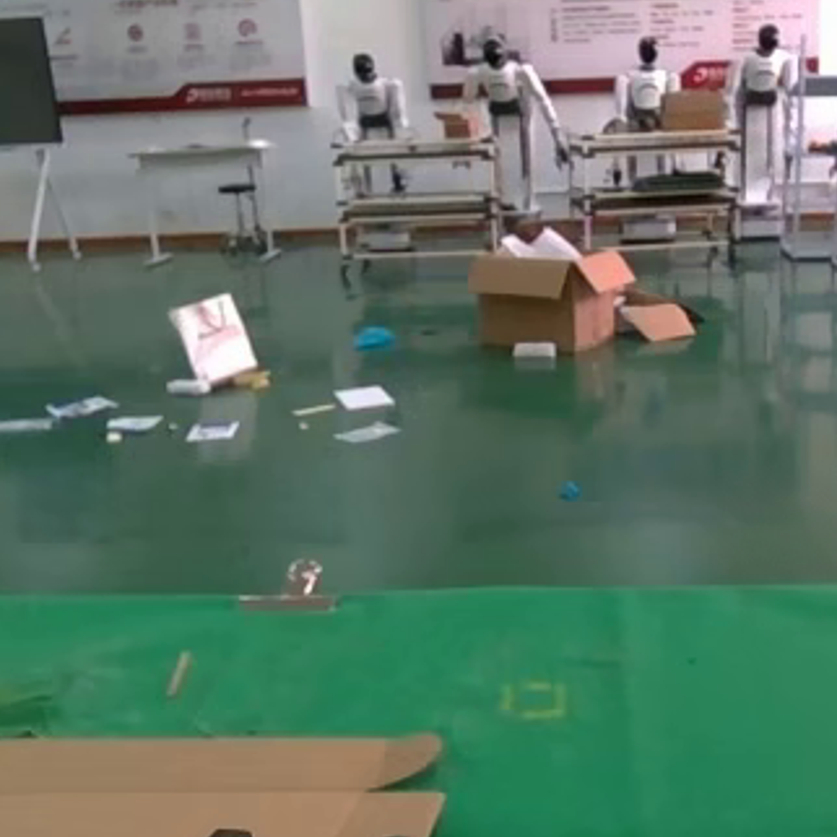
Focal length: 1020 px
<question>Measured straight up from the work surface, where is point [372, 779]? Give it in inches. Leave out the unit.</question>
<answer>0.0</answer>
